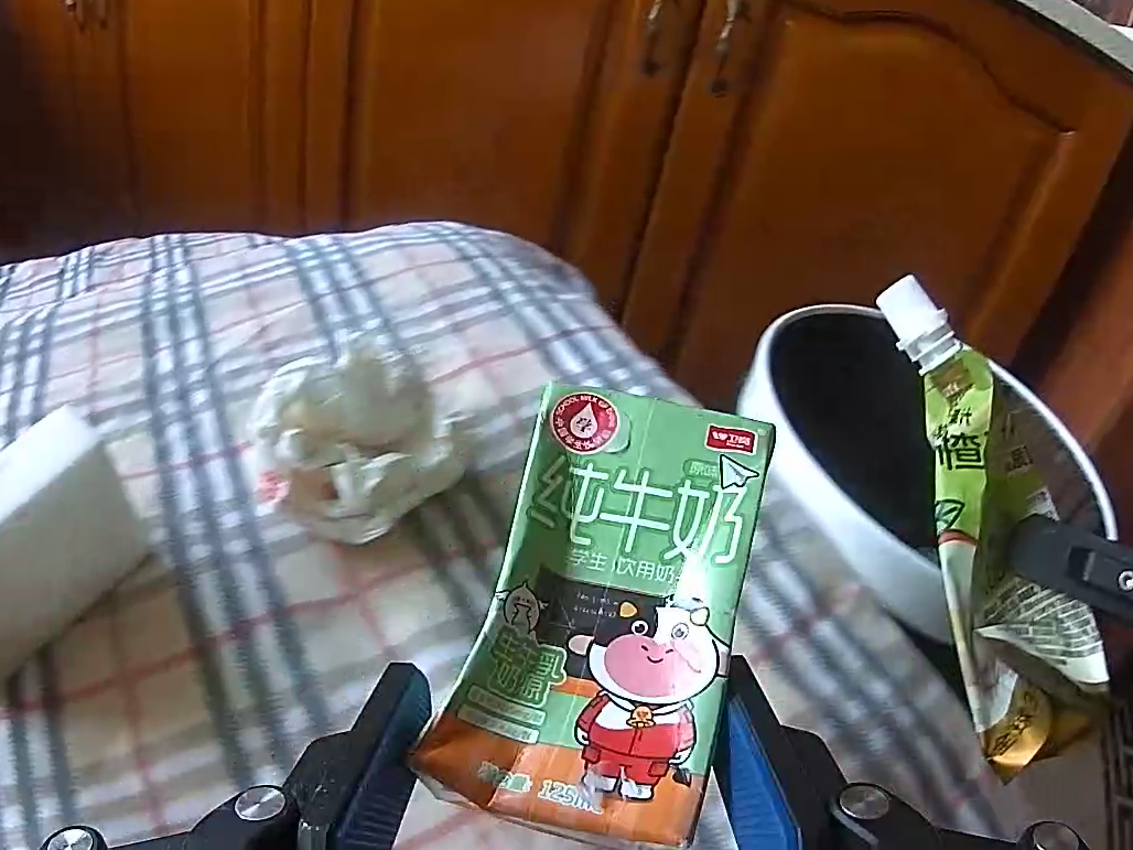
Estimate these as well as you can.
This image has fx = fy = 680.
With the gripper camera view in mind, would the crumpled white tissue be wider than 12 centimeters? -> No
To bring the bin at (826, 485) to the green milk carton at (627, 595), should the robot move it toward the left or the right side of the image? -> Left
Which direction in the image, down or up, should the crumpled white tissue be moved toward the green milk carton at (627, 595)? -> Down
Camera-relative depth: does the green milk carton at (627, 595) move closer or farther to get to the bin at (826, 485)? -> Farther
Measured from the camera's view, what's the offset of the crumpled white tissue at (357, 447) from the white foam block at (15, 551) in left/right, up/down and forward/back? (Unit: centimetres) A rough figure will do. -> Right 8 centimeters, up 3 centimeters and forward 6 centimeters
